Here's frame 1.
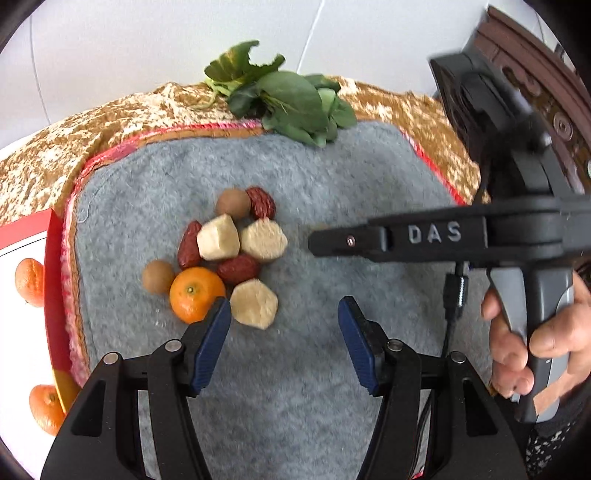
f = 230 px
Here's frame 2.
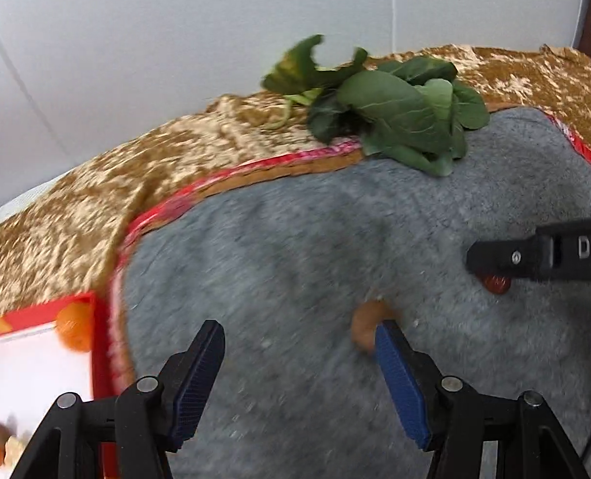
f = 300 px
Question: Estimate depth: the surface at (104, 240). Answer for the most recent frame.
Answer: About 199 mm.

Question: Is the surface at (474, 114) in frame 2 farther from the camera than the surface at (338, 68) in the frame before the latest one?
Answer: No.

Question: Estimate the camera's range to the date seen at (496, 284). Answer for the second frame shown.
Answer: About 133 mm.

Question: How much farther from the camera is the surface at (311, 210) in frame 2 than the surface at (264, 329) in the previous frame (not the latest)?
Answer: 43 mm.

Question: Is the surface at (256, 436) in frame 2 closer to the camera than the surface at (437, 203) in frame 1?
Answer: Yes.

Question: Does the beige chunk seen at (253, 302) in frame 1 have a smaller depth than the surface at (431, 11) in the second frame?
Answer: Yes.

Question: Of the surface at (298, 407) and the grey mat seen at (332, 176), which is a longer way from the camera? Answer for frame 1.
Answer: The grey mat seen at (332, 176).

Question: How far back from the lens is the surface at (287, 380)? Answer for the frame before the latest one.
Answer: About 118 mm.

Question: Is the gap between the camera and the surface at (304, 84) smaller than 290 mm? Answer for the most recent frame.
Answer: Yes.

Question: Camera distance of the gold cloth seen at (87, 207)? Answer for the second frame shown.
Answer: About 223 mm.

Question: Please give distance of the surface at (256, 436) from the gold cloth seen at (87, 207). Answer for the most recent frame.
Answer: About 234 mm.

